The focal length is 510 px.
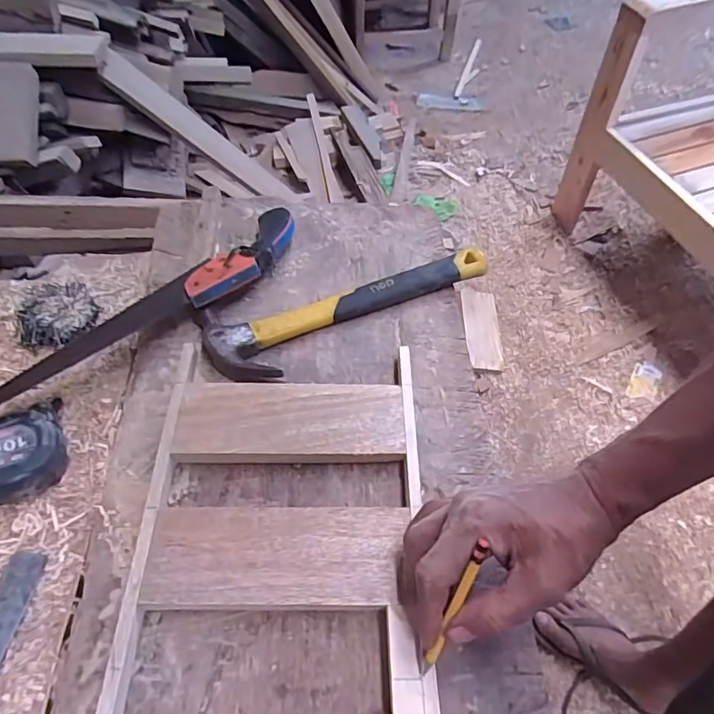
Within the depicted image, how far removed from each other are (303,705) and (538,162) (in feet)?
6.977

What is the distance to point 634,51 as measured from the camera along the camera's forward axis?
1296 millimetres

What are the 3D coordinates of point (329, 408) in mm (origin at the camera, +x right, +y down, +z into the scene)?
(-26, 48, 475)

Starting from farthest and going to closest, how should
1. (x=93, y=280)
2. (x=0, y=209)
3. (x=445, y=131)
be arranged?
(x=445, y=131) → (x=0, y=209) → (x=93, y=280)

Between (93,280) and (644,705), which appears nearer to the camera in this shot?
(93,280)

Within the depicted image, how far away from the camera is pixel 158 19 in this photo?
113.7 cm

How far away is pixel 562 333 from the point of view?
151.4cm

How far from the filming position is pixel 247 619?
39.0cm

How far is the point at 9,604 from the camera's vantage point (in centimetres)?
39.6

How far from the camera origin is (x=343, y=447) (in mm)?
453

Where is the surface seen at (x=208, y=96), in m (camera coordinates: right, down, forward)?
(-0.474, -0.832, 1.623)

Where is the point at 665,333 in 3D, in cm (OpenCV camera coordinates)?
(91.1, -6.9, 150.0)

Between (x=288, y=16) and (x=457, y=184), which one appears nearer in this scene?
(x=288, y=16)

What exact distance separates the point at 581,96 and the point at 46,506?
2680mm

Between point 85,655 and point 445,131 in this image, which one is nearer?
point 85,655

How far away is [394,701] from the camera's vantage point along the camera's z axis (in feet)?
1.123

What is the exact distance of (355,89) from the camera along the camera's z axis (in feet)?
6.291

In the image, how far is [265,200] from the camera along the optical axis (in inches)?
26.04

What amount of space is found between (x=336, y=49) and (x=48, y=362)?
1594 mm

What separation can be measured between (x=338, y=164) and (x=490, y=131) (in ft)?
2.693

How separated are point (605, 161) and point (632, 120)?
135mm

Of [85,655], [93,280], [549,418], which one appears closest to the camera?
[85,655]

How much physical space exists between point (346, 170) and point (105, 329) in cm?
133.6
